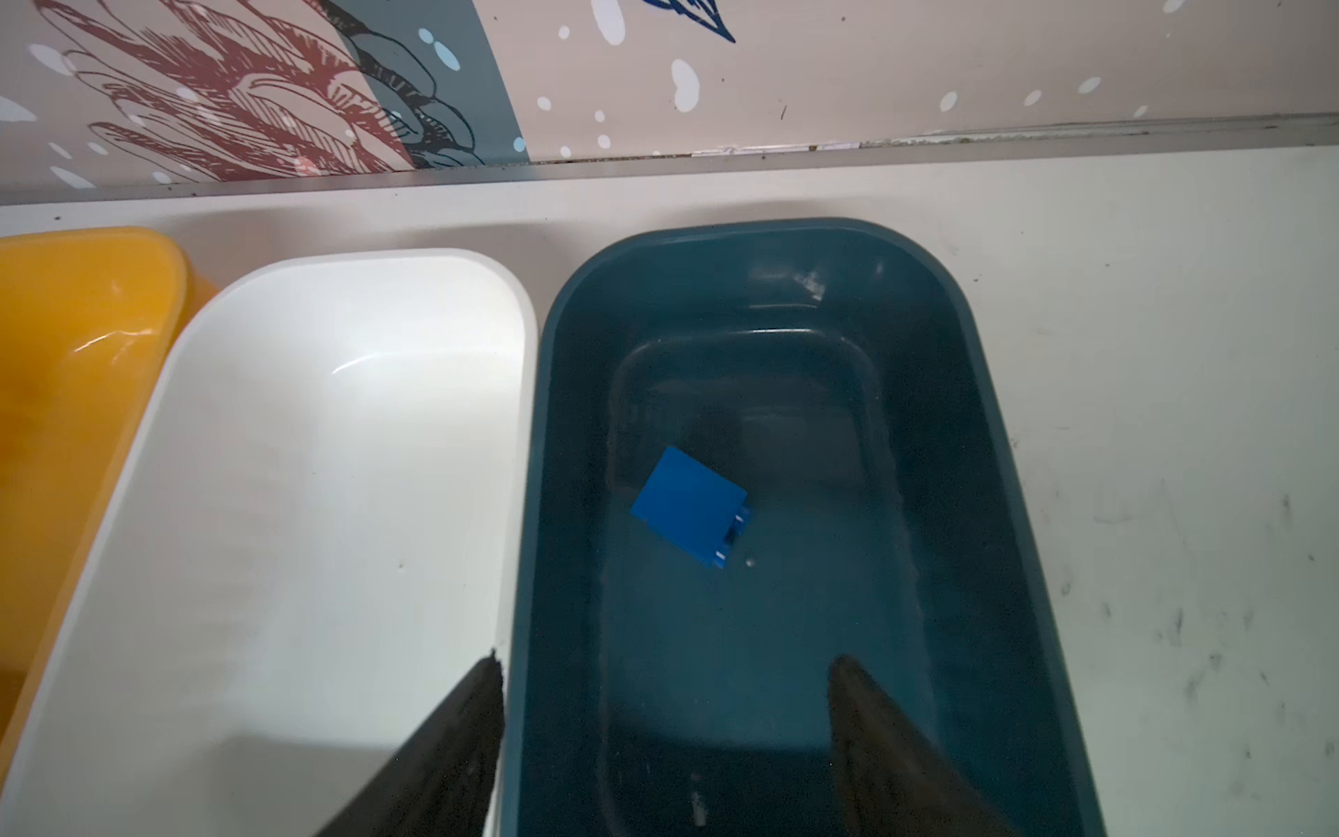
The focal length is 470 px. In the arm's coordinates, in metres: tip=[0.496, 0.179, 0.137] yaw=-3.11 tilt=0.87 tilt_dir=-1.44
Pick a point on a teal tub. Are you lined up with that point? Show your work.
Teal tub: at (941, 349)
Where the gripper would land if lowered vertically: (697, 647)
Offset right in the picture ≈ 0.102 m
Offset up in the picture ≈ 0.100 m
Picture right, in the arm's axes = (cos(yaw), sin(yaw)) = (cos(-3.11), sin(-3.11)) = (-1.000, -0.032)
Picture up, in the arm's axes = (-sin(yaw), cos(yaw)) = (0.032, -1.000)
Move = offset right × picture right + offset up × picture up = 0.102 × (-1.000, -0.032) + 0.100 × (0.032, -1.000) = (-0.099, -0.103) m
New position = tip + move = (0.496, 0.179) + (-0.099, -0.103) = (0.397, 0.076) m
Distance to move = √((-0.099)² + (-0.103)²) = 0.143 m
Lined up (within 0.02 m)? 0.143 ≥ 0.02, so no
